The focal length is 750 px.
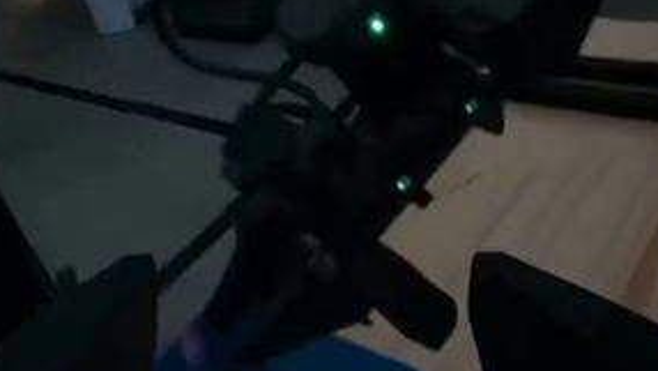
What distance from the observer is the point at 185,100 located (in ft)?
9.278

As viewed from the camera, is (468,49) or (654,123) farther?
(654,123)

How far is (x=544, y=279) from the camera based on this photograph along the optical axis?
9.8cm

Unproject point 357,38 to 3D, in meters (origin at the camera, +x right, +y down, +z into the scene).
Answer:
(0.013, -0.072, 0.366)

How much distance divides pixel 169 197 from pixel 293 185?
2009 millimetres

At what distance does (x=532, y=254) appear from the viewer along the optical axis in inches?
24.89

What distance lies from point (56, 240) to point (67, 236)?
39mm

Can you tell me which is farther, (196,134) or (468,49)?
(196,134)

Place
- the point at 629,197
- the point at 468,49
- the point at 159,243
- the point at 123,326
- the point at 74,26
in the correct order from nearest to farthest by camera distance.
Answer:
the point at 123,326 < the point at 468,49 < the point at 629,197 < the point at 159,243 < the point at 74,26

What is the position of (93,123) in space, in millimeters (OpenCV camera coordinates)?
(-932, -244, 2851)

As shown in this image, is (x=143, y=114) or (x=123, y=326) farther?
(x=143, y=114)

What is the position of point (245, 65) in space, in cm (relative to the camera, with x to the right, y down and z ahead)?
(-33.4, -46.9, 289.1)

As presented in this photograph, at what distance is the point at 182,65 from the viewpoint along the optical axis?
3056 mm

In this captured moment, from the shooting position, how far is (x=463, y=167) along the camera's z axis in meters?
0.743

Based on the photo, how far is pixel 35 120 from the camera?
298.1 cm

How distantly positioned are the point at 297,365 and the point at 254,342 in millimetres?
165

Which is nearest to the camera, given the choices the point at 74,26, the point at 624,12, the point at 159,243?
the point at 159,243

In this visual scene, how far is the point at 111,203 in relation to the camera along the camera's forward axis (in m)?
2.377

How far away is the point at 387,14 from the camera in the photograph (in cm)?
36.6

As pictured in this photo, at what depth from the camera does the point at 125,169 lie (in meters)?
2.530

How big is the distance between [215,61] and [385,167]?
269.8 cm

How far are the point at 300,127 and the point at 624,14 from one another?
2359 mm

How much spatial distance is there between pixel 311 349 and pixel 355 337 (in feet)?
0.231
